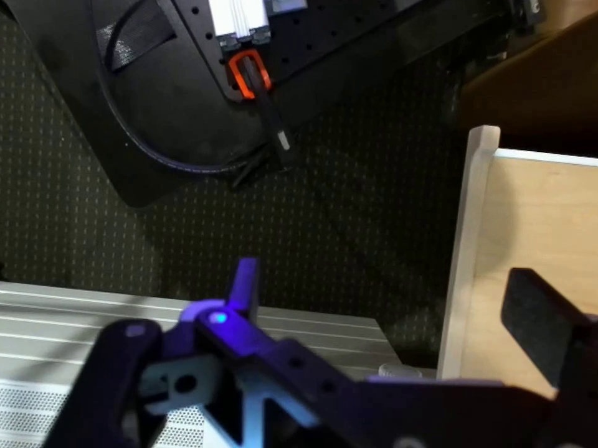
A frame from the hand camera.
Quick one: depth of the point at (x=303, y=117)? Use metres.

It's about 0.42 m away.

Quick one: depth of the point at (x=290, y=104)? Use metres.

It's about 0.41 m away.

Quick one: depth of the point at (x=326, y=310)? Use metres.

It's about 1.25 m away.

